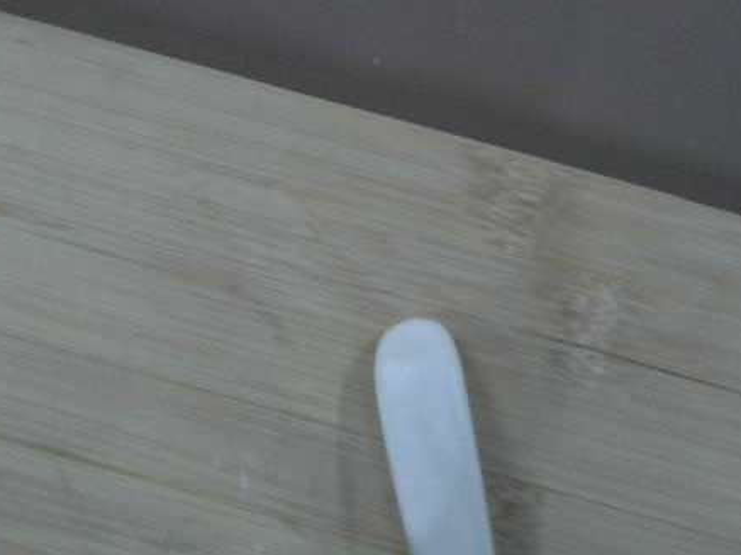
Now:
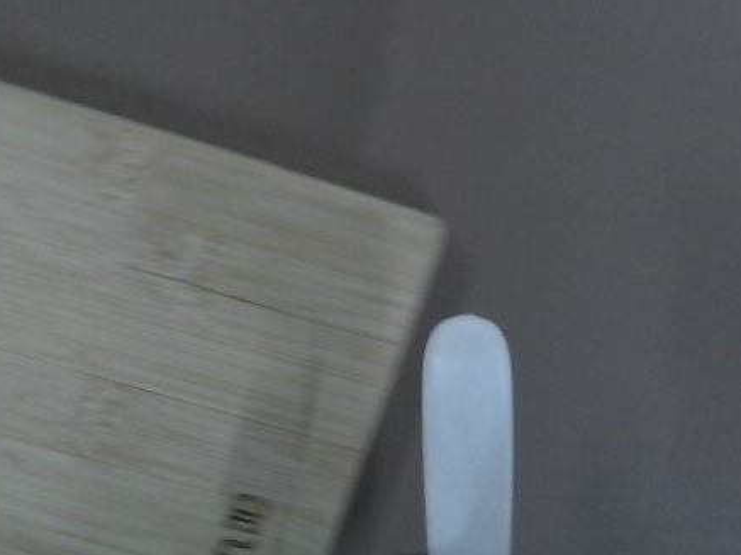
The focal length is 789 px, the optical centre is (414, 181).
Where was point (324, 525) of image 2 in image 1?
out of view
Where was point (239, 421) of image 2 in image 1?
[670, 531]
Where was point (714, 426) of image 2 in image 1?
out of view
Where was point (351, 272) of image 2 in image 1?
out of view
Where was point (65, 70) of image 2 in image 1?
[423, 87]
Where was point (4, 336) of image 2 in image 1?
[371, 423]
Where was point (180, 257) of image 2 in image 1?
[591, 318]
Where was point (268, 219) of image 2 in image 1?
[705, 266]
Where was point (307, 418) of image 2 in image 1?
out of view
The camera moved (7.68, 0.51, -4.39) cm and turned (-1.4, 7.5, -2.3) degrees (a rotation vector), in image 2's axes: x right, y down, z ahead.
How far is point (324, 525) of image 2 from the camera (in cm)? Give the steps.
Same point in image 1: out of view, so can't triangulate
Estimated depth: about 22.1 cm
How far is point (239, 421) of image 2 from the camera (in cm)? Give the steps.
Same point in image 1: (670, 531)
Lens distortion: small
With the camera's turn undone = (670, 531) rotated by (1.4, -7.5, 2.3) degrees = (545, 505)
Parallax in x = 545 - 239 = 306 px
Pixels from centre = 545 - 414 = 131 px
Depth = (focal length * move right - pixels from centre * move ahead) / parallax = (789 * 7.68 - 131 * (-4.39)) / 306 = (6059.52 - (-575.09)) / 306 = 6634.61 / 306 = 21.7 cm
